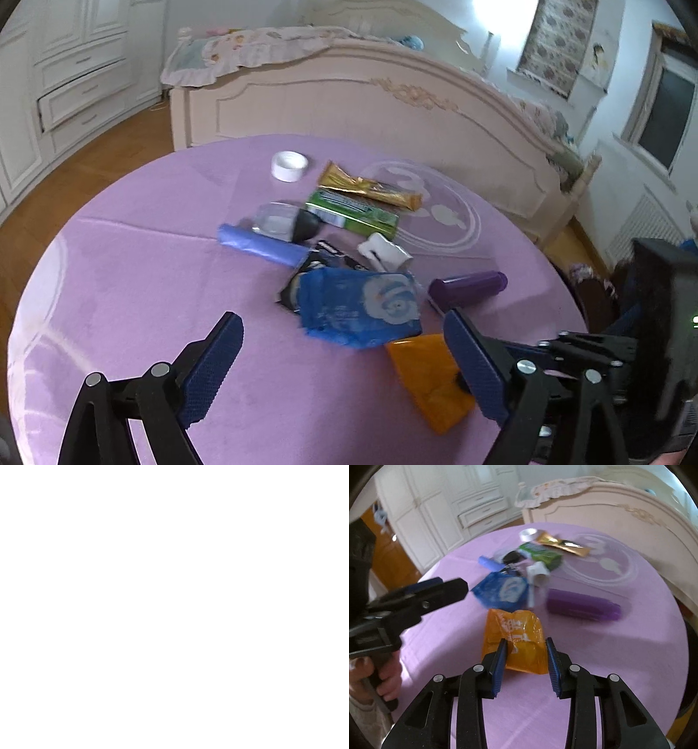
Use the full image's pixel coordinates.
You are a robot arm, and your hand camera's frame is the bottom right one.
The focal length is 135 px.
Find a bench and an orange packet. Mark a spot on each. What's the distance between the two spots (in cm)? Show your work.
Bench: pixel (621, 661), depth: about 9.9 cm
Orange packet: pixel (515, 639), depth: about 11.5 cm
Offset in the image plane: about 10.5 cm
Depth offset = 11.5 - 9.9 = 1.6 cm
Straight-line distance = sqrt(offset in the image plane^2 + depth offset^2) = sqrt(10.5^2 + 1.6^2) = 10.6 cm
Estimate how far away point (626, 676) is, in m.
0.088
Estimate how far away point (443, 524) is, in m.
1.329
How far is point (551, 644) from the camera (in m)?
0.103
